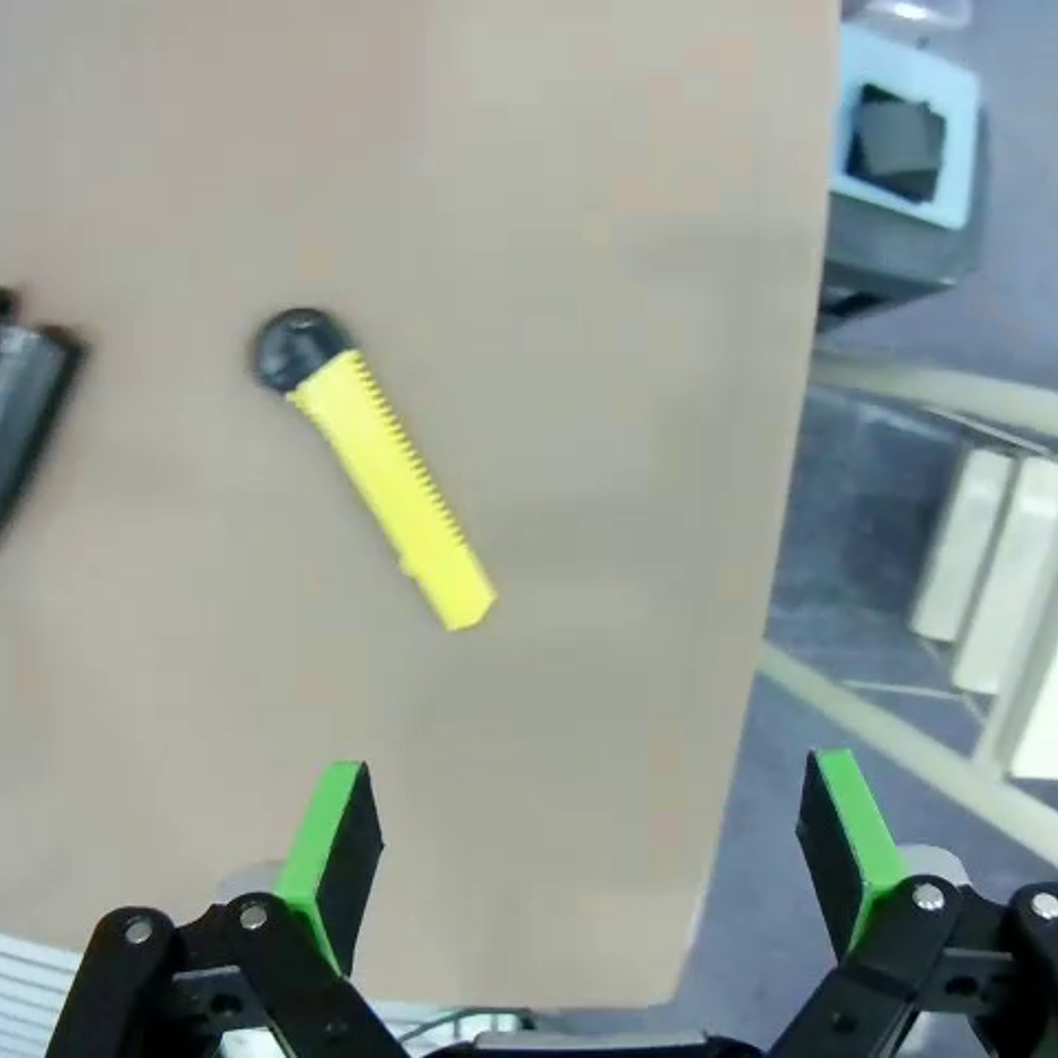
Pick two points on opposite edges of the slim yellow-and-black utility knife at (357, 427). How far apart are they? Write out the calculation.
True size: about 14.6 cm
Edges: (275, 318), (490, 604)
Apparent size = sqrt((490 - 275)^2 + (604 - 318)^2) = 358 px
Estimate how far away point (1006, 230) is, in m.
1.270
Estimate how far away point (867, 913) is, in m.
0.097
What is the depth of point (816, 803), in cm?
12.9
